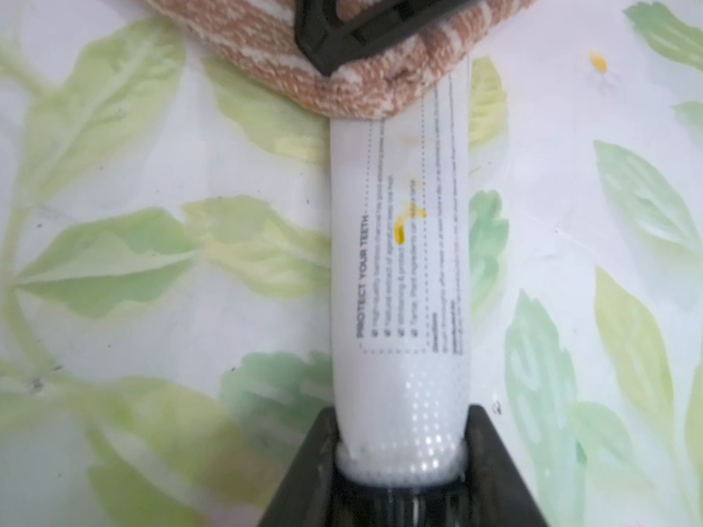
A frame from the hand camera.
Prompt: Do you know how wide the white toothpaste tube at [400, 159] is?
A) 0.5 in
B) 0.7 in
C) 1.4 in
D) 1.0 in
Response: C

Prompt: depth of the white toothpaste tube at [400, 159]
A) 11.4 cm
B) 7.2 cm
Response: A

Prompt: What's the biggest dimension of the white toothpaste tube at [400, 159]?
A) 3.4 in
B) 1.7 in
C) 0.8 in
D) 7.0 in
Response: A

